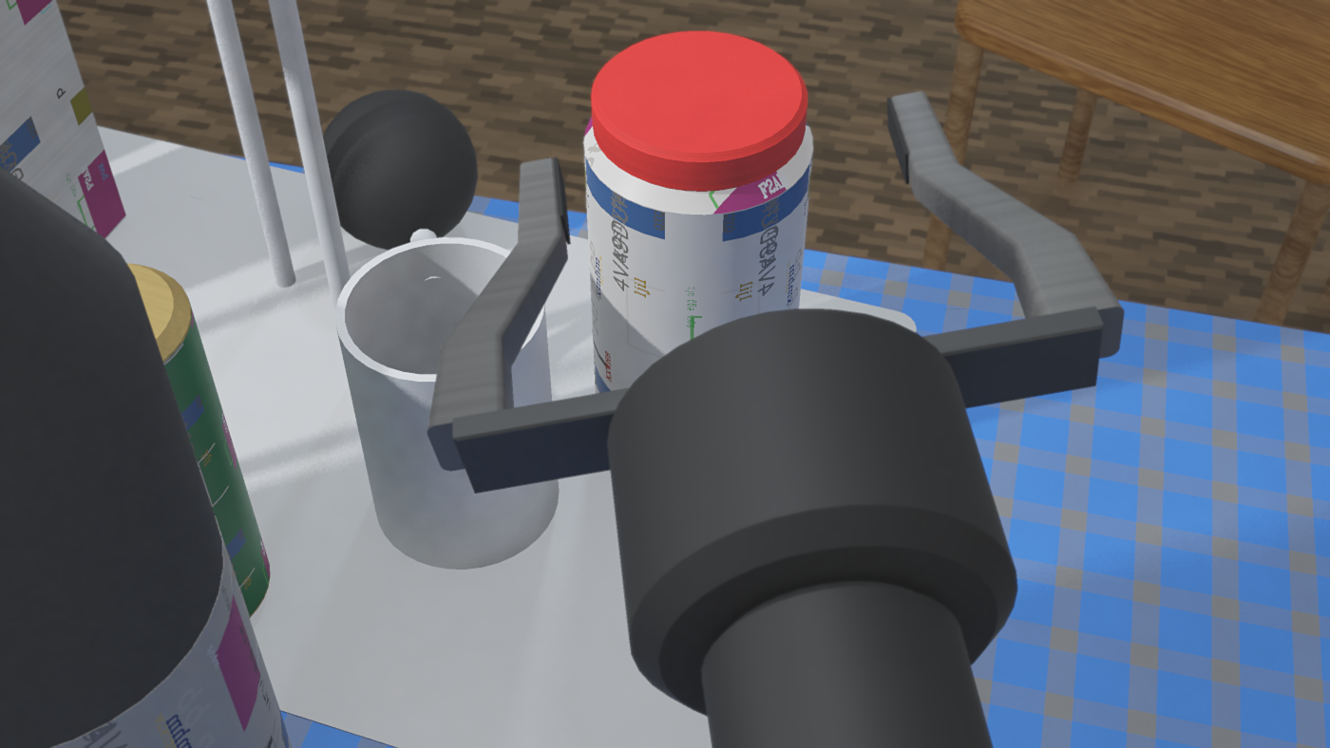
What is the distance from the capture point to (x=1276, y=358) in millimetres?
620

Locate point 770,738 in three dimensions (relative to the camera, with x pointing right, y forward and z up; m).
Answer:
(0.017, 0.246, -0.058)

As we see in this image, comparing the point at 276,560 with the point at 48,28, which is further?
the point at 48,28

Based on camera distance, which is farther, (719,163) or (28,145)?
(28,145)

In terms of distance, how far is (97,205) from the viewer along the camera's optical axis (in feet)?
2.147

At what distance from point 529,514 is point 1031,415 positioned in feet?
0.656

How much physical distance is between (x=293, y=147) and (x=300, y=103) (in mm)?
1739

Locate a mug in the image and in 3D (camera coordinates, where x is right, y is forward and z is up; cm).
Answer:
[396,404], at (-8.4, 48.7, -1.0)

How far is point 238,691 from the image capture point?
0.370 meters

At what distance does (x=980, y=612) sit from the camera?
27.5 cm

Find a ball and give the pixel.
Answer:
(399, 167)

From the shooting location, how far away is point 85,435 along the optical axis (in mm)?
283

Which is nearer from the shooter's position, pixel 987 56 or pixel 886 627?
pixel 886 627

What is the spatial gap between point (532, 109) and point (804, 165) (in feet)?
5.900

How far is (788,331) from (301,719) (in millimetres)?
292

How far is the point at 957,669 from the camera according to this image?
0.256 m

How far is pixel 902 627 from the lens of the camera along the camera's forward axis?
254mm

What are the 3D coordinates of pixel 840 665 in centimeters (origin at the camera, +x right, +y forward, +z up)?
(2.8, 24.8, -4.7)

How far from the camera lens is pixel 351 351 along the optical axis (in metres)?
0.485
